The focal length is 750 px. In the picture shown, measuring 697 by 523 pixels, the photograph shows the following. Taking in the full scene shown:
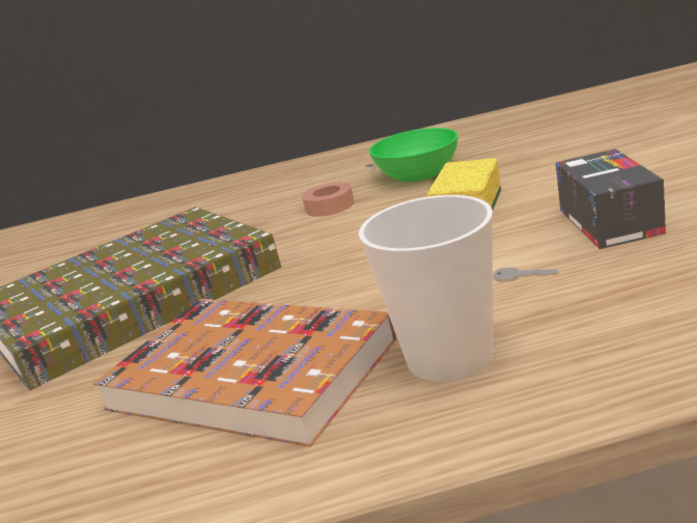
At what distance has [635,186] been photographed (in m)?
0.601

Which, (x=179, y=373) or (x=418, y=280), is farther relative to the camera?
(x=179, y=373)

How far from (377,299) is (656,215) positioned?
0.244 metres

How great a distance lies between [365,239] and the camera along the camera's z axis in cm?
47.6

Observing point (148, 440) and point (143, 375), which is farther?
point (143, 375)

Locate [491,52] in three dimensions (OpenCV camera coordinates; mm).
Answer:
(229, -335, 1188)

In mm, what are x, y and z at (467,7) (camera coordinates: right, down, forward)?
(185, -395, 1157)

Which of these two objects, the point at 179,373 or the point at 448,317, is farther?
the point at 179,373

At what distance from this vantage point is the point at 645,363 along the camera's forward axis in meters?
0.467

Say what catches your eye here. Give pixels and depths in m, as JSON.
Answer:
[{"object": "book", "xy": [119, 292], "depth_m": 0.669}, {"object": "key", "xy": [516, 274], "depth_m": 0.608}, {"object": "box", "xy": [611, 198], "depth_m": 0.603}, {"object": "cup", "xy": [436, 281], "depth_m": 0.456}]

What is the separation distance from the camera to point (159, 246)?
755mm

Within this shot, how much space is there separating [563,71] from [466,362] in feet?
2.833

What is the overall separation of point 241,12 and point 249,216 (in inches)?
15.38

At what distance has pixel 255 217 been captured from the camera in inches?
34.79

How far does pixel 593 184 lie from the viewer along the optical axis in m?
0.621

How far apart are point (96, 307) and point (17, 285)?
14.0cm

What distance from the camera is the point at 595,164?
0.662 metres

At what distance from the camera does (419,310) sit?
470 millimetres
